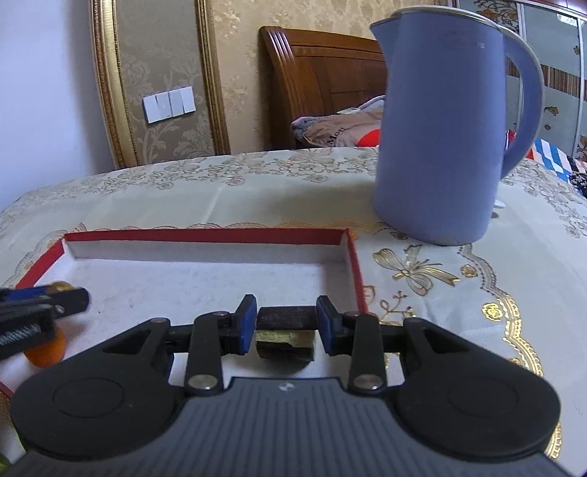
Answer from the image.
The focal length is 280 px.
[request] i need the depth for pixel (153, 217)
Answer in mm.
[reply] Approximately 333 millimetres.
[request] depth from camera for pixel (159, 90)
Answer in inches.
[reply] Maybe 29.0 inches.
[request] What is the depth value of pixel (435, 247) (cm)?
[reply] I'd estimate 25.5 centimetres.
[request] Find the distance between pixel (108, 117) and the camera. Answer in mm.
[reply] Close to 653 millimetres.
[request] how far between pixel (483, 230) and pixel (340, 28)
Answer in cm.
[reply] Approximately 141.3 centimetres.
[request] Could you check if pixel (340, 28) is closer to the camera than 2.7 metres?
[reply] yes
